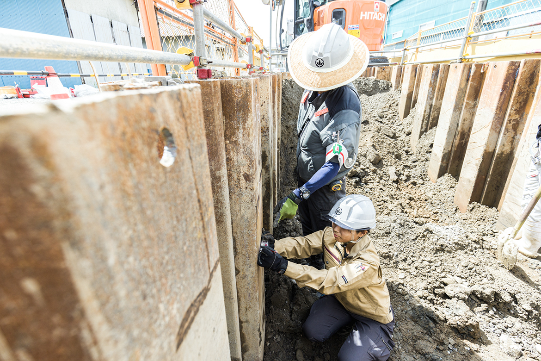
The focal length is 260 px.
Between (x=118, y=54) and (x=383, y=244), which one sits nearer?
(x=118, y=54)

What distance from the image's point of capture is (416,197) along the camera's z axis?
4504mm

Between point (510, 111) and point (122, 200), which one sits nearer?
point (122, 200)

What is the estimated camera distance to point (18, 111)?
0.83 ft

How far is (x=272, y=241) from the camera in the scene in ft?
6.99

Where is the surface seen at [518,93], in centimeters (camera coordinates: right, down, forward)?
(312, -109, 331)

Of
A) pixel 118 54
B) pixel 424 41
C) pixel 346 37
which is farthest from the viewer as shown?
pixel 424 41

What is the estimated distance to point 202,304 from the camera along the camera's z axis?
27.5 inches

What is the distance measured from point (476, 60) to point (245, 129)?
1034 centimetres

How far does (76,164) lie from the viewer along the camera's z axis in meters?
0.30

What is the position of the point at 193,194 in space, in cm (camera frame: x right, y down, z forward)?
(-18, 3, 61)

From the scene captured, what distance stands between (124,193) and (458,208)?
4.83 meters

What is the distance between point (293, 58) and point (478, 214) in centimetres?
337

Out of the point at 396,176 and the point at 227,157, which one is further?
the point at 396,176

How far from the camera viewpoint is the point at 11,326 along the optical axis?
0.95ft

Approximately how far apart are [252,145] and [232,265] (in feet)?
2.01

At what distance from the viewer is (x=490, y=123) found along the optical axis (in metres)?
3.57

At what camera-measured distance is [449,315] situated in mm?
2475

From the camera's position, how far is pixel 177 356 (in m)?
0.58

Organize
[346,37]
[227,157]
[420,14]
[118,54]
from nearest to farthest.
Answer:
[118,54] < [227,157] < [346,37] < [420,14]

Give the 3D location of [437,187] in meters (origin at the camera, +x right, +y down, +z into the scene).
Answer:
(2.88, 0.12, 4.55)

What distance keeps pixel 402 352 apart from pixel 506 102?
11.1 ft

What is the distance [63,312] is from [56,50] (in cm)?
74
